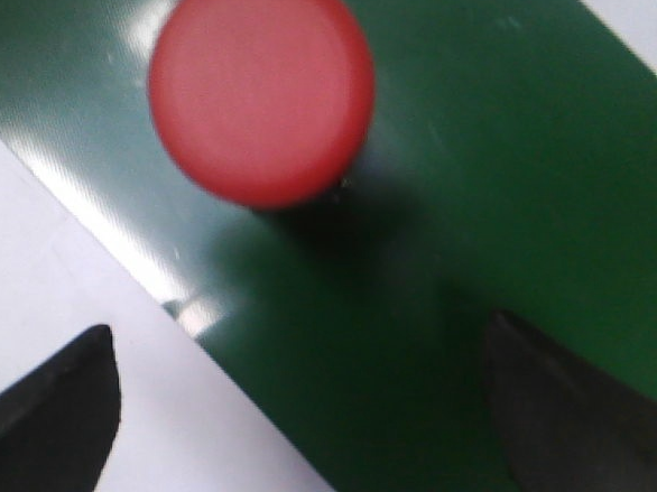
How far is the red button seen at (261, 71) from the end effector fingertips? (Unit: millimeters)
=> 67 millimeters
